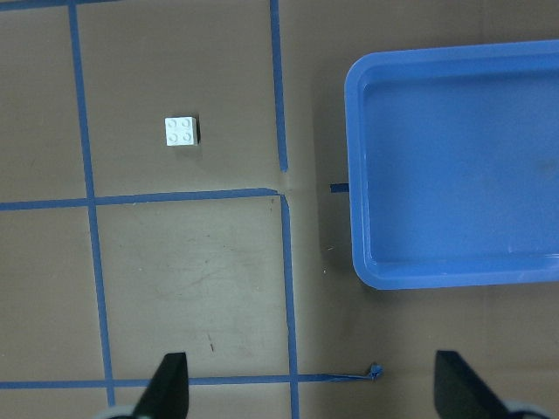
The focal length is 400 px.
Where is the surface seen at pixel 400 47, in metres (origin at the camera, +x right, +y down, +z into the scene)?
(0.137, -0.189, 0.467)

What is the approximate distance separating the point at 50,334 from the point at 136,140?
0.909 ft

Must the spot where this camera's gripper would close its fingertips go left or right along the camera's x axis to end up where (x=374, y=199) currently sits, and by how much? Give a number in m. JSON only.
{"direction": "right", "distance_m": 0.098}

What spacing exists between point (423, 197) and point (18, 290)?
0.520m

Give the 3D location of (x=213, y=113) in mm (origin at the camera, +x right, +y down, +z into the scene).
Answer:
(-82, -117, 485)

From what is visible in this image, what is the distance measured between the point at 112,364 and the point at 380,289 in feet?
1.161

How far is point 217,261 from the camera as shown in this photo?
503 mm

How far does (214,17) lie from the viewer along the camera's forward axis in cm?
47.4

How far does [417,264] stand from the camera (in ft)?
1.604

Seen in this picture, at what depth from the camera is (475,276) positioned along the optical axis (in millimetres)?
459

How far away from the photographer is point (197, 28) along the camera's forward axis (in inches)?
18.74

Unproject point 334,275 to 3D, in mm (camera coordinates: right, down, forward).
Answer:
(64, 79, 498)

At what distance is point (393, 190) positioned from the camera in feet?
1.582

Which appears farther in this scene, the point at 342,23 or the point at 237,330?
the point at 237,330

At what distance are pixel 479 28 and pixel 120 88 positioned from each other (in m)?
0.425

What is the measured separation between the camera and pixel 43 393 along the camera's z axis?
531 millimetres

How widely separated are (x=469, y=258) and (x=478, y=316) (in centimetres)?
7.4

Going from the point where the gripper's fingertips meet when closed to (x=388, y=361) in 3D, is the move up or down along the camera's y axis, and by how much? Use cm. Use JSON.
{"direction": "down", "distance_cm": 13.1}

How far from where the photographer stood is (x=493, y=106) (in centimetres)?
46.6

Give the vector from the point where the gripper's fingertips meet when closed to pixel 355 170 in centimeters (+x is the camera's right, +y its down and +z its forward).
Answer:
(6.9, -10.3, 29.2)

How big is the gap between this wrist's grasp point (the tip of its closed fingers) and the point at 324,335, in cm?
36.2

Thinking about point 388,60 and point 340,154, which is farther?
point 340,154

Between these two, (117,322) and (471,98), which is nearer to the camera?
(471,98)

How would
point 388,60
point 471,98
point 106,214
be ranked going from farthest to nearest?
point 106,214 > point 471,98 > point 388,60

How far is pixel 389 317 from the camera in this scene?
50.0 centimetres

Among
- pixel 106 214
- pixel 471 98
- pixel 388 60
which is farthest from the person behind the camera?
pixel 106 214

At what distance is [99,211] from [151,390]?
43.3 cm
